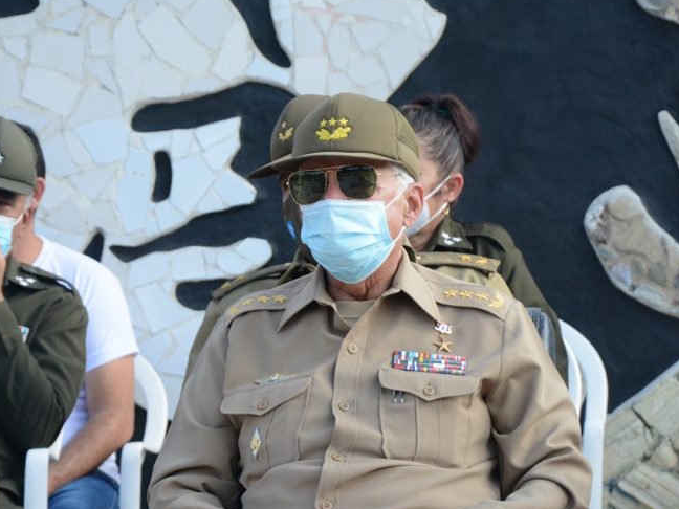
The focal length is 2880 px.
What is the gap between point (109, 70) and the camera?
965 cm

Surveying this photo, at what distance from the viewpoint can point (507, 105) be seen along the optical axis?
9469mm

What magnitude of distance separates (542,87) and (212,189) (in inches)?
45.2

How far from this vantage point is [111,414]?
8.28m

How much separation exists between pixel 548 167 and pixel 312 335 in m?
3.22

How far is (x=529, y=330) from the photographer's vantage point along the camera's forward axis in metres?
6.32

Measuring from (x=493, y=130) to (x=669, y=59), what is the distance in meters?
0.63

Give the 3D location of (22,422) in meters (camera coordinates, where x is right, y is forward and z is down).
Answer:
(-0.83, 7.51, 0.44)

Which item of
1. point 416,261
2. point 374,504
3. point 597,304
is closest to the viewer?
point 374,504

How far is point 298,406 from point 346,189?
1.60 ft

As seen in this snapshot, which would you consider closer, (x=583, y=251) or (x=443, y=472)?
(x=443, y=472)

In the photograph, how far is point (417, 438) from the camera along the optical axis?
6011mm

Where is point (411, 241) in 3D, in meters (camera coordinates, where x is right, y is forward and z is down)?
(0.20, 8.07, -0.04)

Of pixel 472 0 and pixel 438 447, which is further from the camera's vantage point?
pixel 472 0

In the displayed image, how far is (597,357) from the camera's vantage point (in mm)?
8286

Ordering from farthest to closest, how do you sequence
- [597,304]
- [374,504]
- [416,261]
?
[597,304] → [416,261] → [374,504]

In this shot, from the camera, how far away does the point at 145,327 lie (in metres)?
9.60

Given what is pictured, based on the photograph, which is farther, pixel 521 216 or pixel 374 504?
pixel 521 216

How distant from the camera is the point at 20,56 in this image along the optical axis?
382 inches

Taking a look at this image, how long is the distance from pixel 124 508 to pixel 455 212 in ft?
6.09

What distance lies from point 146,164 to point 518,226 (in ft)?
4.14

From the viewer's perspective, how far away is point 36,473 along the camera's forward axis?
734 cm

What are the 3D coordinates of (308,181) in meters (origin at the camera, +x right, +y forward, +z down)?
(-0.07, 6.23, -0.16)
